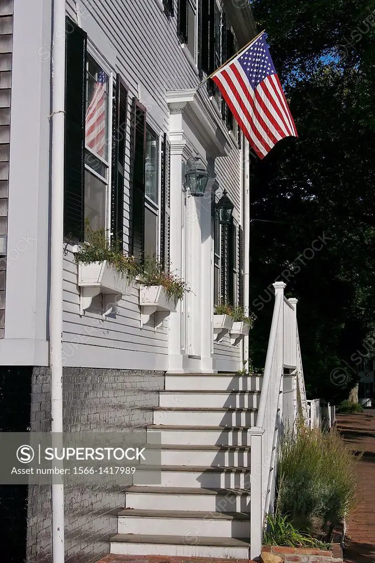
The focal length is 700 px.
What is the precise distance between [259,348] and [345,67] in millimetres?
7840

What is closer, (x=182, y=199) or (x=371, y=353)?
(x=182, y=199)

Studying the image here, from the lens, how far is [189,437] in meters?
7.29

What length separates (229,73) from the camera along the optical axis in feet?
28.2

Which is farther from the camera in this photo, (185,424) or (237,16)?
(237,16)

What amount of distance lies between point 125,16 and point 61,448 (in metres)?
4.46

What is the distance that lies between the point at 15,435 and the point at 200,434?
10.1 ft

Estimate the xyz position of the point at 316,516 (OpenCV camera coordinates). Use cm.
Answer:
(124, 225, 675)

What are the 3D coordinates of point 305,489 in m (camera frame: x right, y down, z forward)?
(1.15, 2.02, 6.88)

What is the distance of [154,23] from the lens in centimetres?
823

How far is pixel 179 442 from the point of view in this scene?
7.32 m

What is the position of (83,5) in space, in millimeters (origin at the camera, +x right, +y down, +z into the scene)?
(-875, -2329, 5953)

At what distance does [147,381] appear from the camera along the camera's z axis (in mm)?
7566

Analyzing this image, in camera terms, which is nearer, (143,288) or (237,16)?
(143,288)

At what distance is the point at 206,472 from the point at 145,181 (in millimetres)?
3141

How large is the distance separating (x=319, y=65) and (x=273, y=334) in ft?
46.7

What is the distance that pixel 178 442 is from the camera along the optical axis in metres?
7.32

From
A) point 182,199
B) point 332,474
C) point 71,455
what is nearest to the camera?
point 71,455

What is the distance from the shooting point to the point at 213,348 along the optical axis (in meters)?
11.0

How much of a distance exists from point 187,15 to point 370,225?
10.2 m

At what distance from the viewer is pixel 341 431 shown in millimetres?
24641

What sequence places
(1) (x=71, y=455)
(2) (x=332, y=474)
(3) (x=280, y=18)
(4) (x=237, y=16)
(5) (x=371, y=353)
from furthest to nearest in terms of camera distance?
1. (5) (x=371, y=353)
2. (3) (x=280, y=18)
3. (4) (x=237, y=16)
4. (2) (x=332, y=474)
5. (1) (x=71, y=455)

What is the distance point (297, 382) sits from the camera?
1046cm
